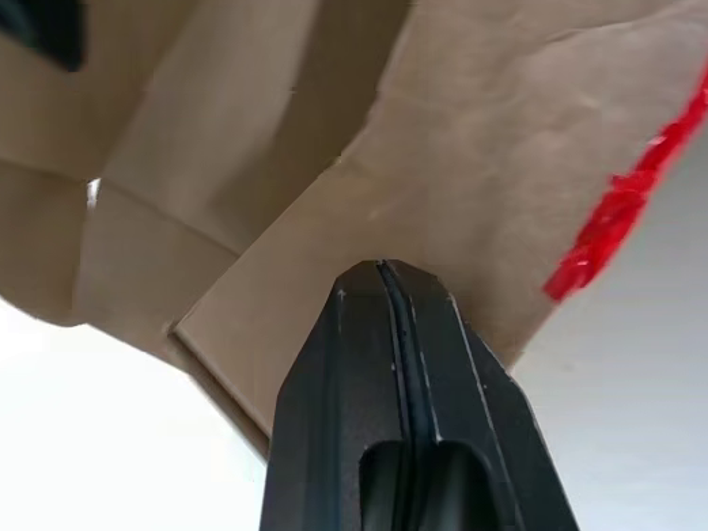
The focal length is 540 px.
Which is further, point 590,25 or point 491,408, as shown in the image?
point 590,25

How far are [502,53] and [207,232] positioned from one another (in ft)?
0.45

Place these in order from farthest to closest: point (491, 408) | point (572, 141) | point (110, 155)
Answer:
point (110, 155) → point (572, 141) → point (491, 408)

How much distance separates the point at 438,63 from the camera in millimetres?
99

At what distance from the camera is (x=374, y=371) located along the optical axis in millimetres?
64

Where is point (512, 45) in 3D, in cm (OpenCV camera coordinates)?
(2.8, -3.8, 9.2)

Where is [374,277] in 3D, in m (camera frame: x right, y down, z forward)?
(0.003, 0.002, 0.080)

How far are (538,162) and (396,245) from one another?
2.8 centimetres

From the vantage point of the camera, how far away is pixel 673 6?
0.271ft

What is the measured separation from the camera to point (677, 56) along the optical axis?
3.23 inches

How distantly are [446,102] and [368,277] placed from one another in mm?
39

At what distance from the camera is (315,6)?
184 millimetres

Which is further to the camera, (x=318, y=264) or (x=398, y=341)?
(x=318, y=264)

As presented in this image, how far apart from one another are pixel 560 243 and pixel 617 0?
0.04 m

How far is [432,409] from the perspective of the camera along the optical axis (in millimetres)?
61

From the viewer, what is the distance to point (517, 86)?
91 mm

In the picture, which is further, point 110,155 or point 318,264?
point 110,155

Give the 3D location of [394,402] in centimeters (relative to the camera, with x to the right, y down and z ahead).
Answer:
(0.5, 1.5, 6.1)

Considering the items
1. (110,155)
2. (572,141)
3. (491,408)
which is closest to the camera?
(491,408)

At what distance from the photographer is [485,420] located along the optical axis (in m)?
0.06

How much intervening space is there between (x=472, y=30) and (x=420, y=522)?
0.08 m

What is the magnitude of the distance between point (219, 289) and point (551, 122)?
2.74 inches

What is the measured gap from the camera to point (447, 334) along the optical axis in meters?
0.07
